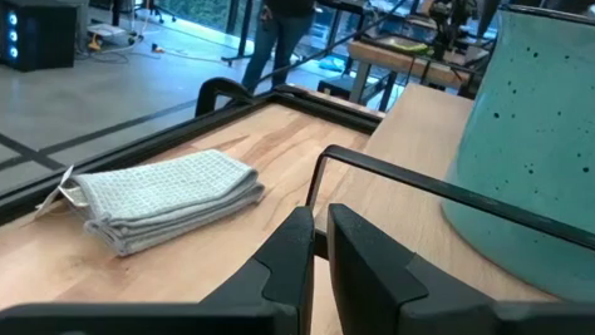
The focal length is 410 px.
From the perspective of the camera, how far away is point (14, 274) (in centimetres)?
29.1

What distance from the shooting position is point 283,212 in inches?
17.96

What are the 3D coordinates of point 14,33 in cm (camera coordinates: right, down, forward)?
(-205.7, -97.5, 280.4)

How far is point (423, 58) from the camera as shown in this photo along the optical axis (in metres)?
2.056

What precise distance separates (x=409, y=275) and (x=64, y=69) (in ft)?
12.482

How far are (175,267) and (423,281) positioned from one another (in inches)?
12.06

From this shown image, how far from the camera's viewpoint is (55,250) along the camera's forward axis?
1.058 feet

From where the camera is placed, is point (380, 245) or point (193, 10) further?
point (193, 10)

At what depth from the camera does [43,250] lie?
1.047ft

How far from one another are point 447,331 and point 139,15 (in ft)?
17.924

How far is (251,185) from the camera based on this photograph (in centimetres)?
44.1

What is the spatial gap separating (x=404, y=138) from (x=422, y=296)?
0.269 meters

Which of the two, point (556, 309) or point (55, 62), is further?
point (55, 62)

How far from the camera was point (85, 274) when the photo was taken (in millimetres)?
308

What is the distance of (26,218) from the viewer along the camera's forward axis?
344mm

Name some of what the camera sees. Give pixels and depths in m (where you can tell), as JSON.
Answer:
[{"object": "grey folded cloth", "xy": [170, 198], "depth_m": 0.394}, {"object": "teal mug", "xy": [578, 137]}]

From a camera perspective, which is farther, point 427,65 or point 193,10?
point 193,10

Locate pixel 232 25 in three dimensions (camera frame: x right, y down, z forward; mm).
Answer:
(-790, -1725, 4845)
